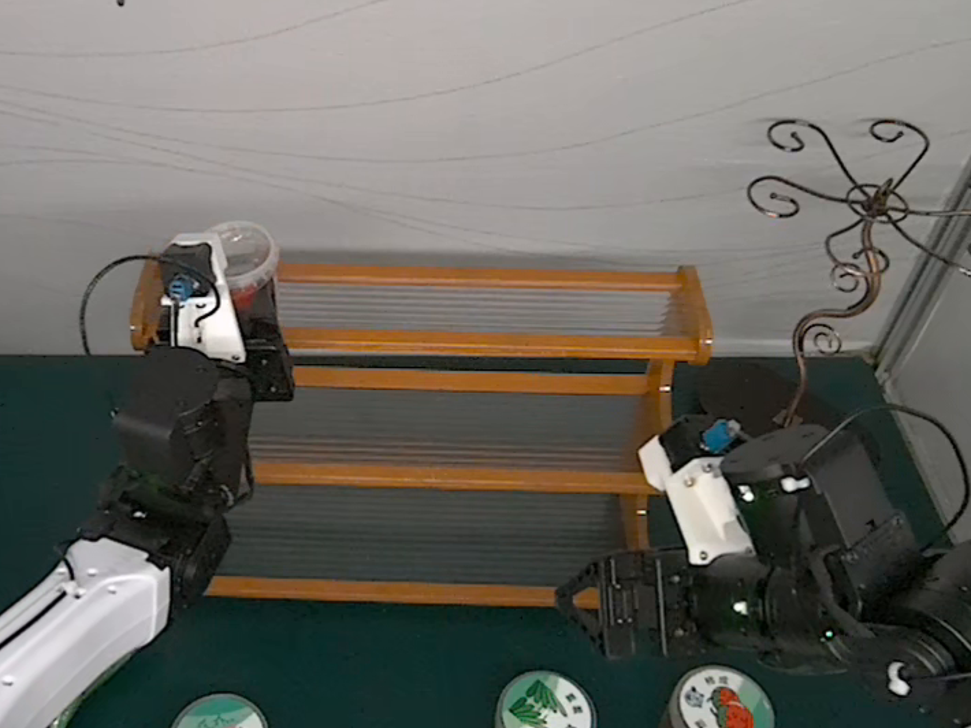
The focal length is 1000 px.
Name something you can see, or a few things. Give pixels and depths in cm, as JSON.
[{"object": "metal scroll hook stand", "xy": [882, 212], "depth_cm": 93.0}]
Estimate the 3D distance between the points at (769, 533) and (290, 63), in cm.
67.1
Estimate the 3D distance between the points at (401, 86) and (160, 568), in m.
0.599
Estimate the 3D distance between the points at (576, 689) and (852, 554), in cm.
40.9
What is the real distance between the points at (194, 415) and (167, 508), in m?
0.085
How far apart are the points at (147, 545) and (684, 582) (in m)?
0.333
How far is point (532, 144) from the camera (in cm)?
100.8
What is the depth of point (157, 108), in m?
1.028
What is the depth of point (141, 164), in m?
1.091
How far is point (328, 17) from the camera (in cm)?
93.2
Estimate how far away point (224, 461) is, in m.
0.671
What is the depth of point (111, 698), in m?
0.944
